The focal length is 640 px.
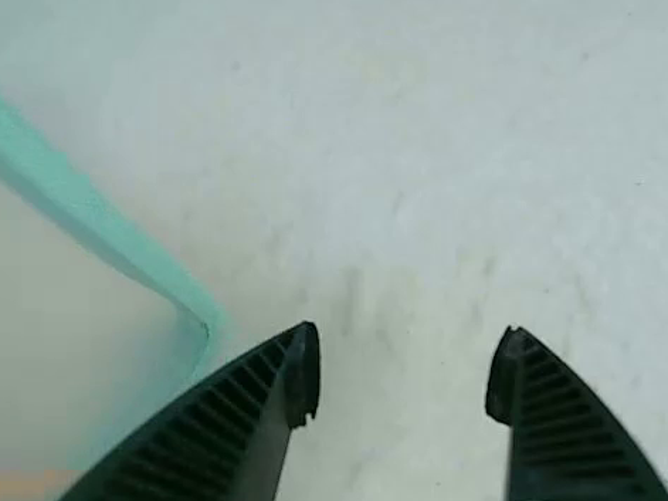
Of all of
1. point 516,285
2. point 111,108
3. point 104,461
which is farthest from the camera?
point 111,108

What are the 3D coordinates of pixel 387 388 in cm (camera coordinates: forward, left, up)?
(22.3, -1.9, -4.8)

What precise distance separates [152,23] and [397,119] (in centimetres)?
14.9

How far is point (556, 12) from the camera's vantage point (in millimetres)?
278

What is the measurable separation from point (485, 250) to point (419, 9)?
0.422 ft

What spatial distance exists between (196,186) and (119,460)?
200 mm

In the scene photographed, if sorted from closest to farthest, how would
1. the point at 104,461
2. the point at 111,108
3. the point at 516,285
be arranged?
the point at 104,461 → the point at 516,285 → the point at 111,108

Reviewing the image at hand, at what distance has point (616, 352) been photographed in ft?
0.693

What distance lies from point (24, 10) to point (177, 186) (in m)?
0.169

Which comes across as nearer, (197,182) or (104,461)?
(104,461)

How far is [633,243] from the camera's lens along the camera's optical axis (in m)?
0.226

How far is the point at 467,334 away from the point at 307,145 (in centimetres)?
10.9

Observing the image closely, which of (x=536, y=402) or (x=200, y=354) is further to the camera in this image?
(x=200, y=354)

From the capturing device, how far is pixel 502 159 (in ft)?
0.828

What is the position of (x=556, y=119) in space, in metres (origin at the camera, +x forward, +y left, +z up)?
(0.255, -0.090, 0.053)

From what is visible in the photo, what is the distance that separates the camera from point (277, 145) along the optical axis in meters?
0.281

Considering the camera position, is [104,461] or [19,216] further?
[19,216]

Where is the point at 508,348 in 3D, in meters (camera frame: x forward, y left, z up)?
(0.128, -0.035, -0.020)

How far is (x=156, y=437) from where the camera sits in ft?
0.316

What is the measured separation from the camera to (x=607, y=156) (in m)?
0.243

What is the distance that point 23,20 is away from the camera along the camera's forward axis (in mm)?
359

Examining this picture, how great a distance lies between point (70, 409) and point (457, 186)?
17.2 centimetres

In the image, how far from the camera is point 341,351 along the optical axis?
233 millimetres
